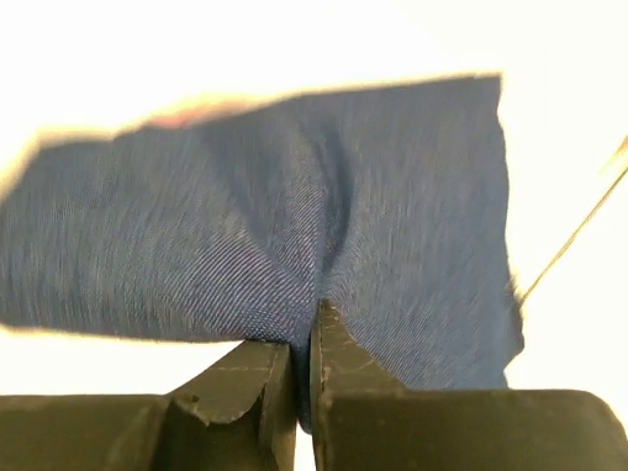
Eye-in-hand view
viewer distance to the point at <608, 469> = 29 millimetres
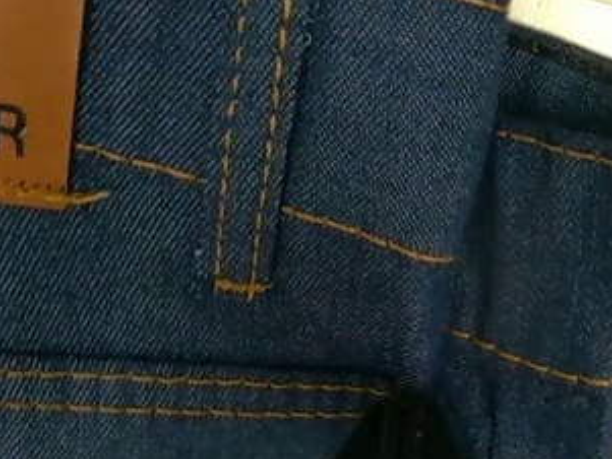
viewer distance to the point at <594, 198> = 125 millimetres
